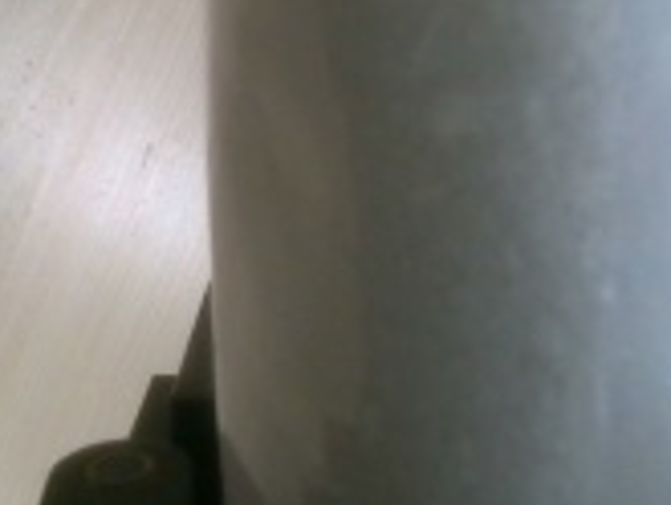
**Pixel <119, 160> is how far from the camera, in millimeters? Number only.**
346

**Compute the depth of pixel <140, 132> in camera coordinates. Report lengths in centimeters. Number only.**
35.1

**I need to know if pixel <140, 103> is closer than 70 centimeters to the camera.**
yes

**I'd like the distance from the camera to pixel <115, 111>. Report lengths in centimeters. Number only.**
32.7

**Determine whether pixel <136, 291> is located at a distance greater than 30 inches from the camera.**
no

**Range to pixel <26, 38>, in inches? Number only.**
10.3

